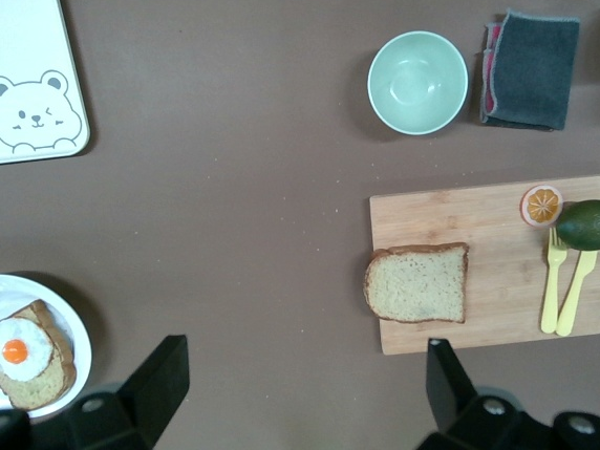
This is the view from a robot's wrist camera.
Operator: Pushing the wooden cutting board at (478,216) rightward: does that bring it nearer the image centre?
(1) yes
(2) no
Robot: 2
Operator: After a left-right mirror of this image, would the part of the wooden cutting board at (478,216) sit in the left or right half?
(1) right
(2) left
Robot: 2
